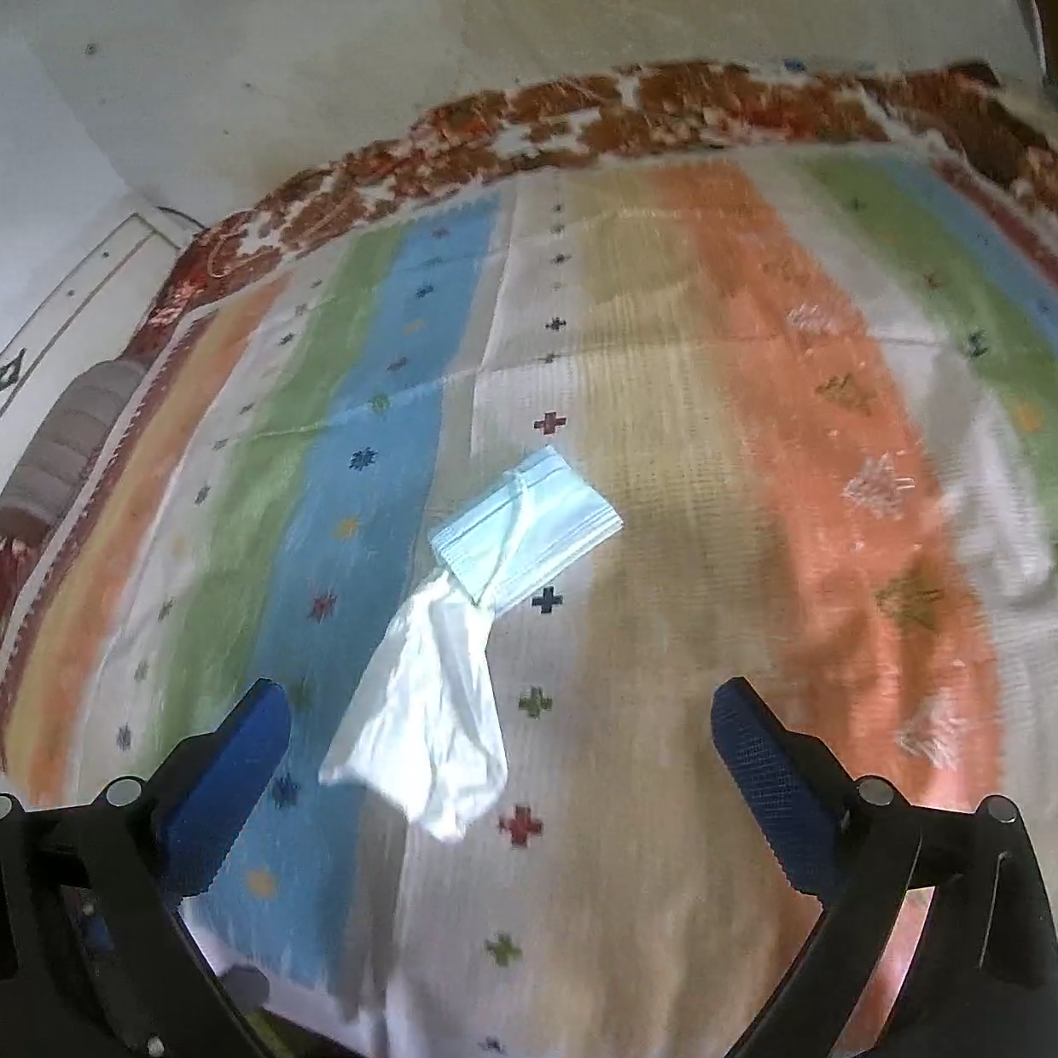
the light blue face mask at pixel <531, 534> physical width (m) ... 0.059
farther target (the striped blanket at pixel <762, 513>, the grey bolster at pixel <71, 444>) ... grey bolster
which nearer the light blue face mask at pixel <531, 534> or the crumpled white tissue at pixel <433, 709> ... crumpled white tissue
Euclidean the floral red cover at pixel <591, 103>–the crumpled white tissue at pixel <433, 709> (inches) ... 36.7
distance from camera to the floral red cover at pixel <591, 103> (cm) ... 64.6
